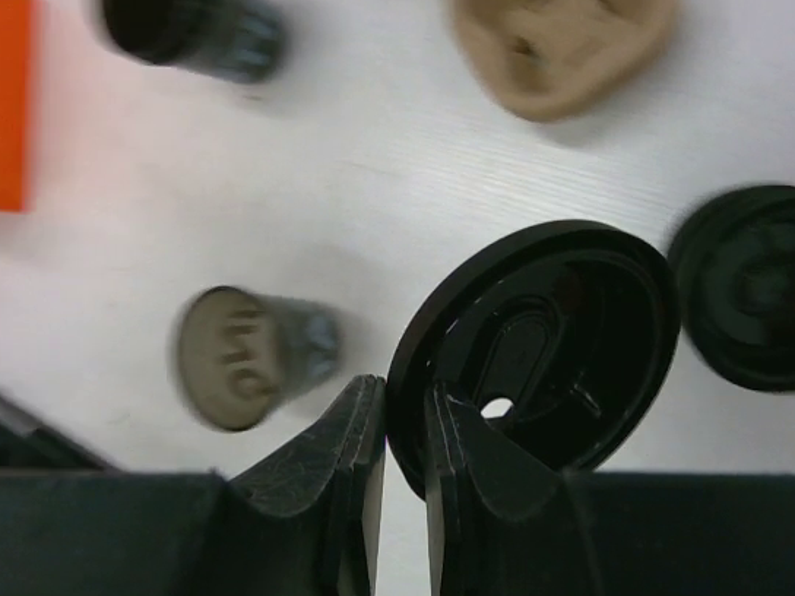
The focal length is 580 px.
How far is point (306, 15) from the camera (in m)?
0.425
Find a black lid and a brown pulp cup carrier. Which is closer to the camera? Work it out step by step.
Black lid: at (776, 262), depth ≈ 24.6 cm
Brown pulp cup carrier: at (558, 19), depth ≈ 32.8 cm
Comparison: 24.6 < 32.8
Closer: black lid
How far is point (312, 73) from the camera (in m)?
0.424
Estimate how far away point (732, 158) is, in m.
0.316
